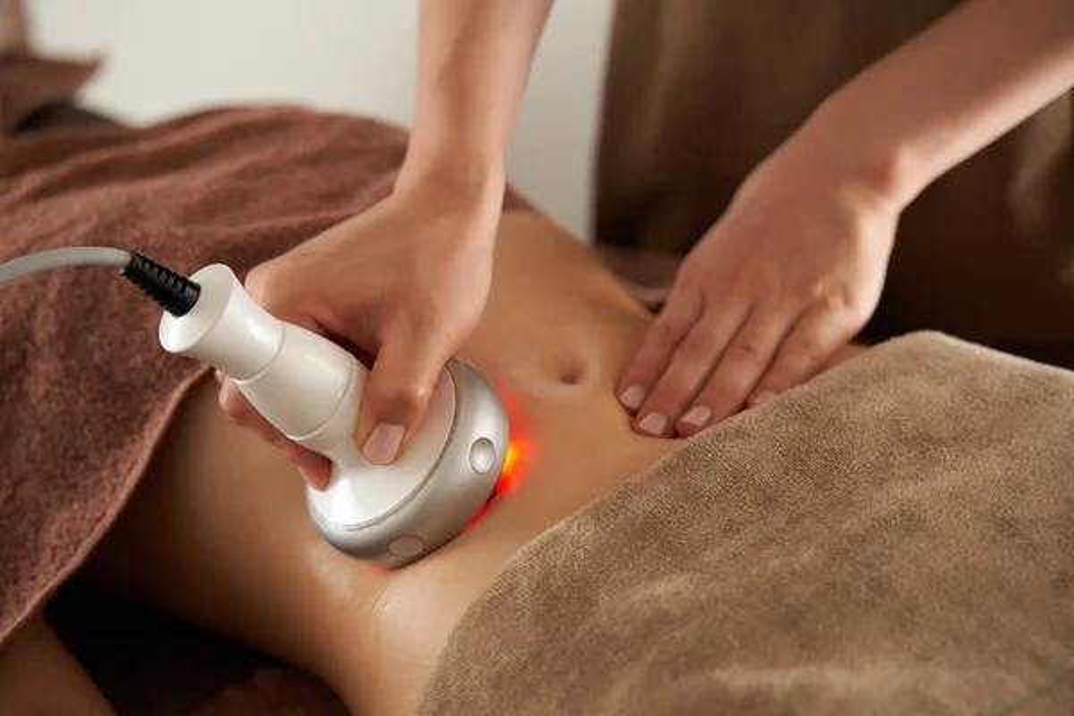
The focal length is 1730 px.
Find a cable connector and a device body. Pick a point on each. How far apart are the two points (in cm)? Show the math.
Cable connector: pixel (161, 283), depth ~ 64.2 cm
Device body: pixel (332, 416), depth ~ 69.5 cm
Gap in the image plane ~ 7.6 cm
Depth gap = 69.5 - 64.2 = 5.3 cm
Total distance = sqrt(gap in the image plane**2 + depth gap**2) = sqrt(7.6**2 + 5.3**2) = 9.3 cm
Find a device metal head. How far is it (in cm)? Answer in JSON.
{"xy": [421, 478], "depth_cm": 70.6}
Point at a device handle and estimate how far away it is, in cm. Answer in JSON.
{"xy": [269, 360], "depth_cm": 67.3}
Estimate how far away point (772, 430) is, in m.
0.70
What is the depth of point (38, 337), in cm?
81.1
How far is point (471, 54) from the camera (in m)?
0.84
